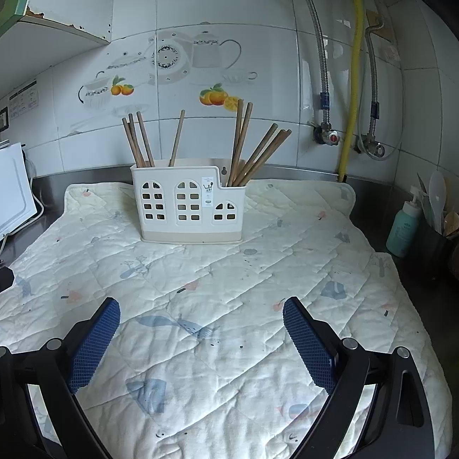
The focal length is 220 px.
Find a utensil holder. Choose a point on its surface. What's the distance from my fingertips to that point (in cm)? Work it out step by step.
Where the fingertips would meet: at (201, 300), depth ≈ 12.9 cm
Utensil holder: at (185, 203), depth ≈ 35.8 cm
Forward = object depth - fingertip depth = 35.8 - 12.9 = 22.9 cm
Right of the fingertips ≈ -2.4 cm
Down from the fingertips ≈ -9.9 cm
Straight-line distance = √(forward² + right² + down²) = √(22.9² + (-2.4)² + (-9.9)²) = 25.1 cm
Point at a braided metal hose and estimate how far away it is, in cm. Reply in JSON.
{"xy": [325, 115], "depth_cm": 36.2}
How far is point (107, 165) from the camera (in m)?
0.533
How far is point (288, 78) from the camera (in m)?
0.359
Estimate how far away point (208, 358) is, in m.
0.206
